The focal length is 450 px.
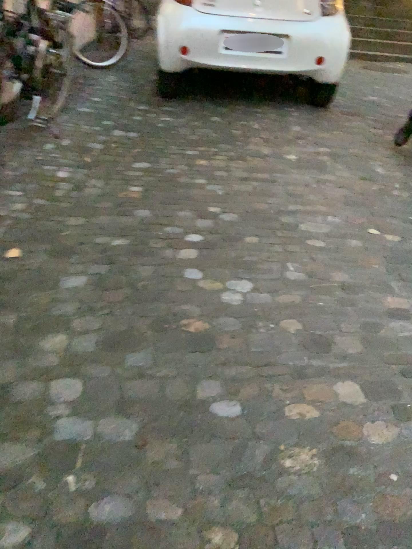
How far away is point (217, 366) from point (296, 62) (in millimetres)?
3227

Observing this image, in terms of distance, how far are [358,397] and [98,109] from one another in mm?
3398

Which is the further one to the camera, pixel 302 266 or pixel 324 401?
pixel 302 266

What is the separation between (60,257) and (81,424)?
922mm

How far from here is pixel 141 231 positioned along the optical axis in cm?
225

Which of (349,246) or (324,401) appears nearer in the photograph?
(324,401)

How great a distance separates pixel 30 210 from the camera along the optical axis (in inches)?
93.1

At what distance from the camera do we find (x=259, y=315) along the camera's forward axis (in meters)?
1.76

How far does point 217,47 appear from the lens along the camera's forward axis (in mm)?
3826

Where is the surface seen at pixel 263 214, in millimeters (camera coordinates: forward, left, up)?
(2469, -319, 294)

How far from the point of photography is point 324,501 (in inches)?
45.5

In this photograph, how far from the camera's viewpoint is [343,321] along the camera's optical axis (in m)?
1.75

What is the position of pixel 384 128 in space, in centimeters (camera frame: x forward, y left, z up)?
(401, -158, 123)

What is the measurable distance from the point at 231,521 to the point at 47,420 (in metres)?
0.59

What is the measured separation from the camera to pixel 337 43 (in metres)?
3.83

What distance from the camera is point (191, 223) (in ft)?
7.69

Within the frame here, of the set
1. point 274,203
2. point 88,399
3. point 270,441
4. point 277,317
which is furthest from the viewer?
point 274,203

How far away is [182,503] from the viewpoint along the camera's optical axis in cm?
113

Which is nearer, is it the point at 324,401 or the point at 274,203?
the point at 324,401

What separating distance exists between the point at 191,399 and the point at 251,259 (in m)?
0.85

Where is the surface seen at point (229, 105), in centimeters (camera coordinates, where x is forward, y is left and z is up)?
(430, -23, 155)

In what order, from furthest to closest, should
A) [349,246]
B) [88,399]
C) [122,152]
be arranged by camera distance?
[122,152] → [349,246] → [88,399]

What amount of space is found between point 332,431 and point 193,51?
11.3 feet
